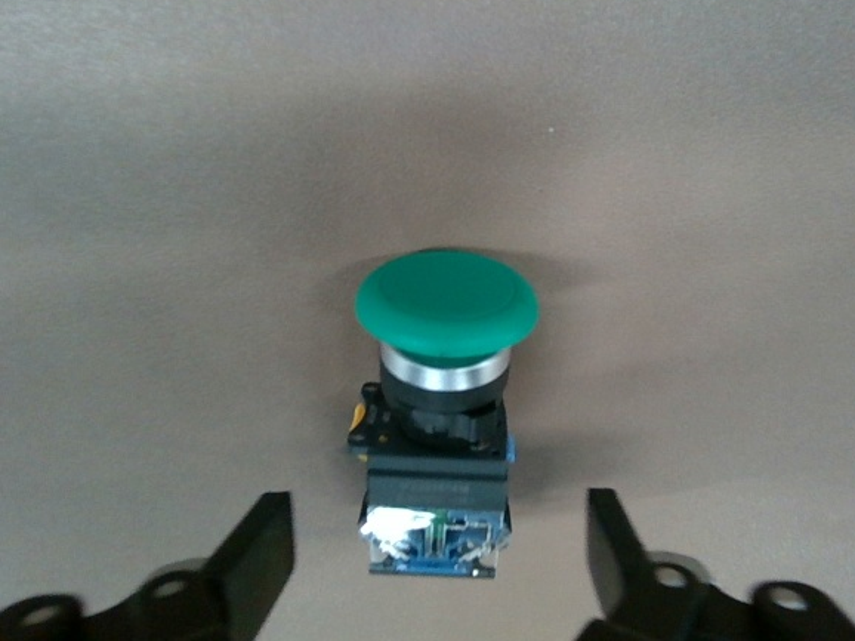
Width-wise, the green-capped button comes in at 0.04 m.
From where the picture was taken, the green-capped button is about 0.12 m away.
